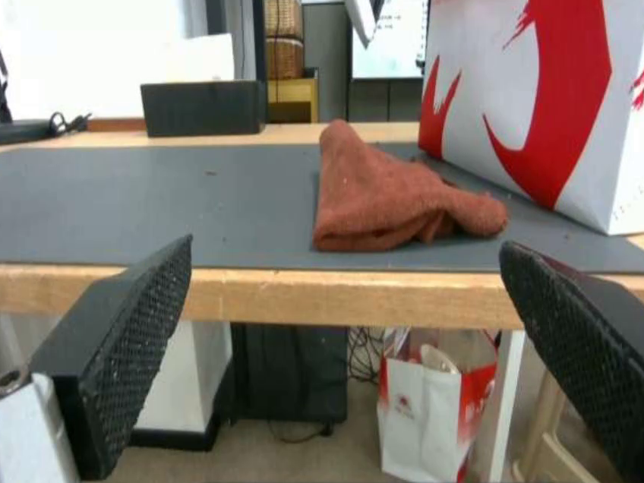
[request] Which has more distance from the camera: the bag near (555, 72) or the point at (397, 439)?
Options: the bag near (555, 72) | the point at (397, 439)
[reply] the point at (397, 439)
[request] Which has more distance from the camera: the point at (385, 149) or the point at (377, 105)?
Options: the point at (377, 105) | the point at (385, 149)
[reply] the point at (377, 105)
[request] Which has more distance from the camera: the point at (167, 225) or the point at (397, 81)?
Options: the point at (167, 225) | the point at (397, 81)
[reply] the point at (397, 81)
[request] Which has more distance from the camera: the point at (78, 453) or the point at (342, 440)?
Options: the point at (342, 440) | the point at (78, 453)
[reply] the point at (342, 440)
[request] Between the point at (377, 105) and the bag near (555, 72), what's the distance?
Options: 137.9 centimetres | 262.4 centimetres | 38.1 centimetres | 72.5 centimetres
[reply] 262.4 centimetres
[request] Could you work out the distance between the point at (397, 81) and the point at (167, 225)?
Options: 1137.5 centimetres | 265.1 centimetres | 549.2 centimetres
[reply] 265.1 centimetres
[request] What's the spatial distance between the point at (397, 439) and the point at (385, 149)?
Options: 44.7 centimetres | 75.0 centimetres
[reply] 75.0 centimetres
